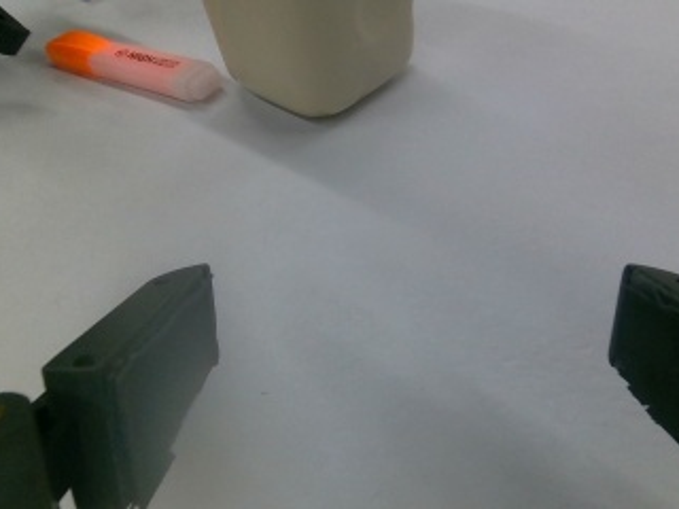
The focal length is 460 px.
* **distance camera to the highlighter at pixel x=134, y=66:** 0.26 m.
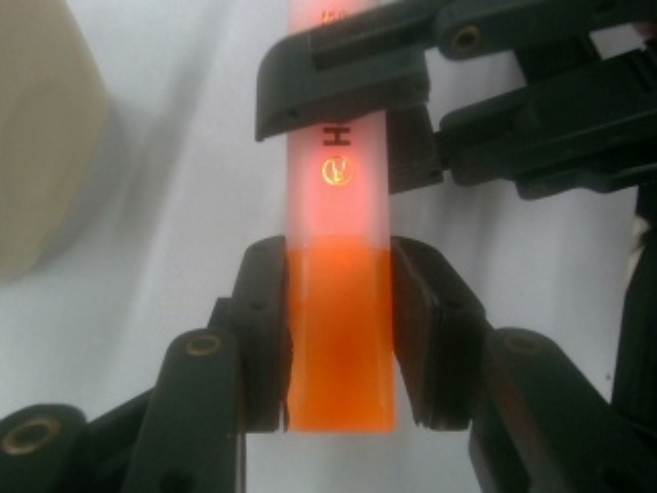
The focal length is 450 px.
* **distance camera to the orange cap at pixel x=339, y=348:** 0.08 m.
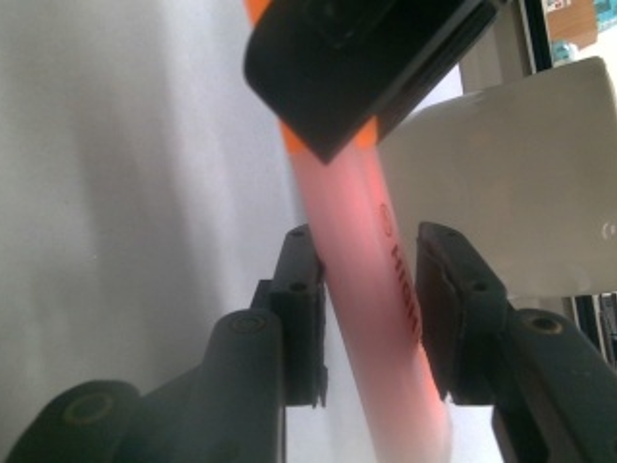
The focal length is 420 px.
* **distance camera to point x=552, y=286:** 0.14 m.
